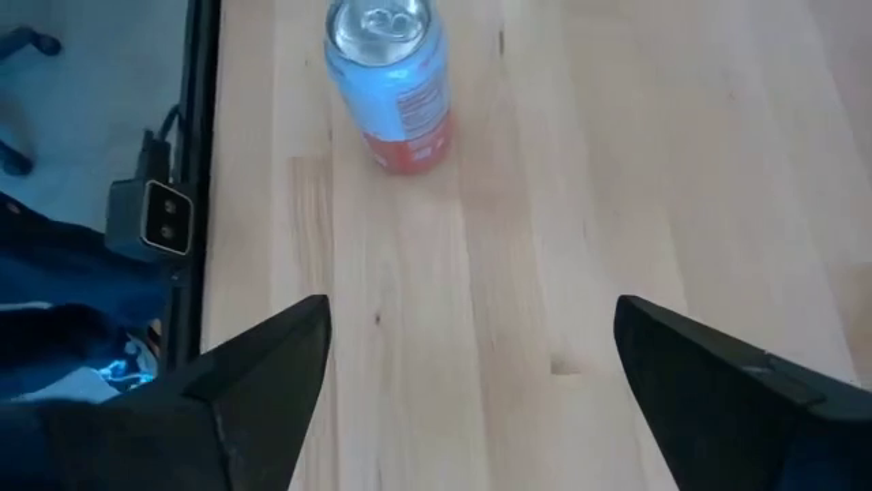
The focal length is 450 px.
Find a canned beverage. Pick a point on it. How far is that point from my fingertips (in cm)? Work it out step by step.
Where the fingertips would meet: at (477, 321), depth ≈ 10.9 cm
Canned beverage: at (386, 42), depth ≈ 21.6 cm
Ahead = object depth − fingertip depth = 21.6 − 10.9 = 10.7 cm
Right of the fingertips ≈ -3.4 cm
Down from the fingertips ≈ -11.7 cm
Straight-line distance = √(ahead² + right² + down²) = √(10.7² + (-3.4)² + (-11.7)²) = 16.2 cm
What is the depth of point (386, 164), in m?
0.316
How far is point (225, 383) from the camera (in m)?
0.063
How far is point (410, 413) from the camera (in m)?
0.288
